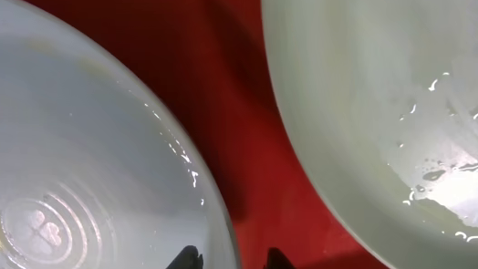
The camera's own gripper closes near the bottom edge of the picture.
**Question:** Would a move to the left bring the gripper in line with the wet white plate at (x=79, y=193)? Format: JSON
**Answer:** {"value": true}

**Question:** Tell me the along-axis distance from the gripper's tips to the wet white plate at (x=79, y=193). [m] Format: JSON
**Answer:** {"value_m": 0.026}

